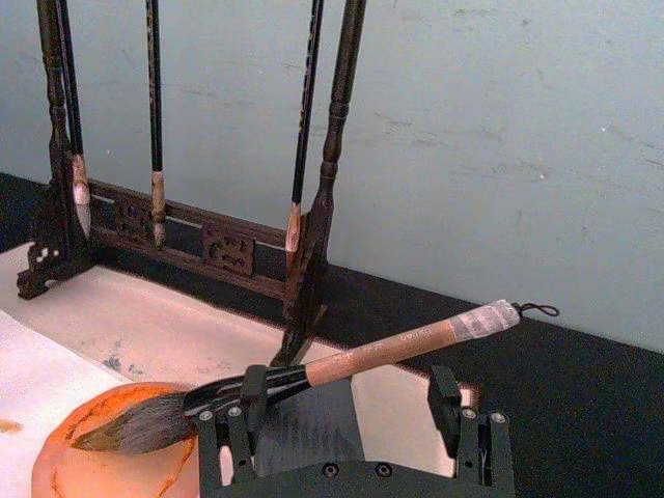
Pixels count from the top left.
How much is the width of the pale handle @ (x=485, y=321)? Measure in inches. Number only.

0.5

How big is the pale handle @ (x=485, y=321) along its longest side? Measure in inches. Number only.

4.5

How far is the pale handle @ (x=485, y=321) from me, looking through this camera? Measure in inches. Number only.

8.1

